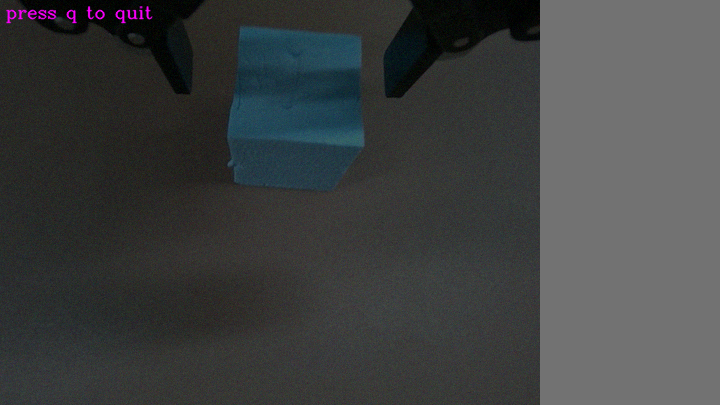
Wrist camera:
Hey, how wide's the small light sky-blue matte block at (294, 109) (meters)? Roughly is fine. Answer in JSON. {"answer_m": 0.05}
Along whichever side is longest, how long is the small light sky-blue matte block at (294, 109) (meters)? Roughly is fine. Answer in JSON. {"answer_m": 0.08}
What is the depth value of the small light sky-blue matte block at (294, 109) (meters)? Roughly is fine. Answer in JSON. {"answer_m": 0.14}
